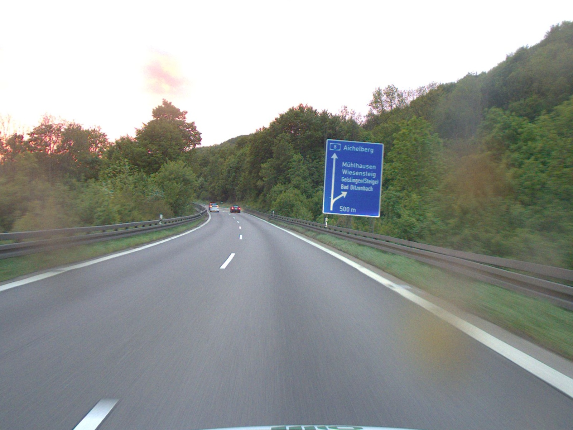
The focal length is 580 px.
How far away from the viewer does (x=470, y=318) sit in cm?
884

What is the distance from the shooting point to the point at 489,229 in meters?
29.8

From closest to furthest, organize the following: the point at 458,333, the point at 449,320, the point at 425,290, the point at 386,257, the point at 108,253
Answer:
the point at 458,333 → the point at 449,320 → the point at 425,290 → the point at 386,257 → the point at 108,253

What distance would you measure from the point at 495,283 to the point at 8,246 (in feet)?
34.9

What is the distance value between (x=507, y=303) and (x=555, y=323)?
1362 millimetres

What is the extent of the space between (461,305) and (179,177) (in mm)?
60987

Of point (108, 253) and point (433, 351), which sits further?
point (108, 253)

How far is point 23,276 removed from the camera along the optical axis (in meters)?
13.5

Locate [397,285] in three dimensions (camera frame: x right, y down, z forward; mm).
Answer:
(2503, 1503, 13076)

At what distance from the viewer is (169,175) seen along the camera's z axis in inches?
2691

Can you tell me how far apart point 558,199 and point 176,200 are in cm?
4484

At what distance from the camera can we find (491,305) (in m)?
9.14

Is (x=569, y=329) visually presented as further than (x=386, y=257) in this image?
No

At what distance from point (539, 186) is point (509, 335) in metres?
31.0

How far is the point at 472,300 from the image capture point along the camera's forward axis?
9830 millimetres

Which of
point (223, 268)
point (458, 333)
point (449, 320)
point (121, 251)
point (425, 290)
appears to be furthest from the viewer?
point (121, 251)

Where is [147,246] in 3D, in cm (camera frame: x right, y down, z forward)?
(-615, 132, 2546)

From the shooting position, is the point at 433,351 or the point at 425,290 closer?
the point at 433,351

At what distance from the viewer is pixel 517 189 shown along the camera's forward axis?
37.4m

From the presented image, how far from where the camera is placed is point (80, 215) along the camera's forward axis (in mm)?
36097

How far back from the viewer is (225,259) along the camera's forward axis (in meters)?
19.2

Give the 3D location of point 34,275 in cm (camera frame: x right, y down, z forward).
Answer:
(-600, 136, 1376)

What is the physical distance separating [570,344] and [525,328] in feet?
3.70
